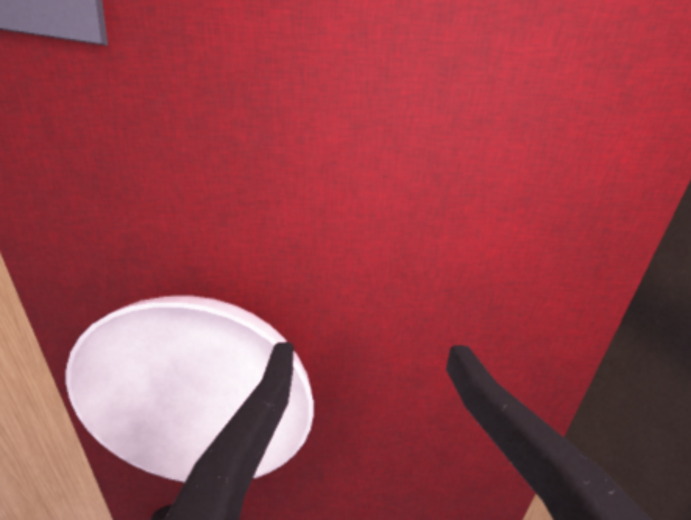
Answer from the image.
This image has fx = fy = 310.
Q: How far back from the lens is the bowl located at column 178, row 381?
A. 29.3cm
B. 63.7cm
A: A
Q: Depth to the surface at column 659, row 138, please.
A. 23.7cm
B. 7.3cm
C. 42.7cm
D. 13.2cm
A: A
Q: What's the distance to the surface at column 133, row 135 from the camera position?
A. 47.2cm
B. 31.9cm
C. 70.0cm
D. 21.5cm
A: D
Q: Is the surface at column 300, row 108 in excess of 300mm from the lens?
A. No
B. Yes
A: A
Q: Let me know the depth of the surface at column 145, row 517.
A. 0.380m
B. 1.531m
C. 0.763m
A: A
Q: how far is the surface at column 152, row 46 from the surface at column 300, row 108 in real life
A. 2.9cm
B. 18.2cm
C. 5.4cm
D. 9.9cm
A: D
